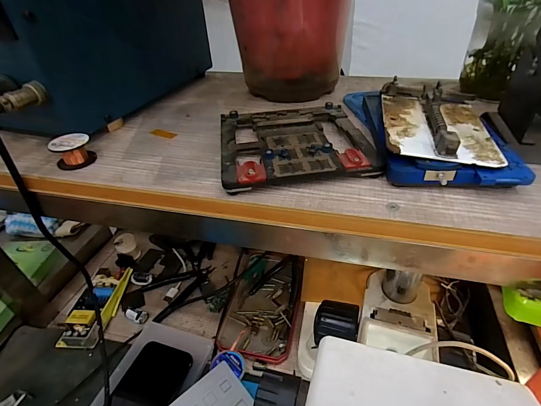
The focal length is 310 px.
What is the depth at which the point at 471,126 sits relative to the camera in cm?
24.2

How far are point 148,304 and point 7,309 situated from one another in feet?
0.610

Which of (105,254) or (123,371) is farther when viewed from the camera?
(105,254)

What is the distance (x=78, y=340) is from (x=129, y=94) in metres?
0.343

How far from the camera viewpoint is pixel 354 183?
0.226m

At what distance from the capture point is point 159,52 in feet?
1.175

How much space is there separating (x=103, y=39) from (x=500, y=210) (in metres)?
0.349

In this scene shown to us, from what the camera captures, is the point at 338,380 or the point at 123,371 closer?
the point at 338,380

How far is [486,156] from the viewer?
20.6 centimetres

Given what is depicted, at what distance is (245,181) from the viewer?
0.215m

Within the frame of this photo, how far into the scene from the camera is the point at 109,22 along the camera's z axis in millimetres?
291

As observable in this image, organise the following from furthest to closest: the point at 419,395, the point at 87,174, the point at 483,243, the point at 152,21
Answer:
the point at 152,21
the point at 87,174
the point at 483,243
the point at 419,395

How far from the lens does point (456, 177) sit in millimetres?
205

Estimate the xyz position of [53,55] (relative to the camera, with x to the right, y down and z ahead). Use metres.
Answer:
(-0.165, -0.112, 0.243)

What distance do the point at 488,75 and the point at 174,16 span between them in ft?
1.178

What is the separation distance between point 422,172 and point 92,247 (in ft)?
1.926

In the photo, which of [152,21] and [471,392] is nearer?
[471,392]

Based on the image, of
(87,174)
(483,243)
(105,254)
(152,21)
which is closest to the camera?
(483,243)

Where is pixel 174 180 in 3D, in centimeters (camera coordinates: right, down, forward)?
(-7.3, -1.7, 24.1)

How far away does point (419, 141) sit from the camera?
0.219 m

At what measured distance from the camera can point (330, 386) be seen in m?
0.147

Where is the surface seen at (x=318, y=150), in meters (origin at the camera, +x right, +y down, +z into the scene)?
(0.038, -0.041, 0.240)
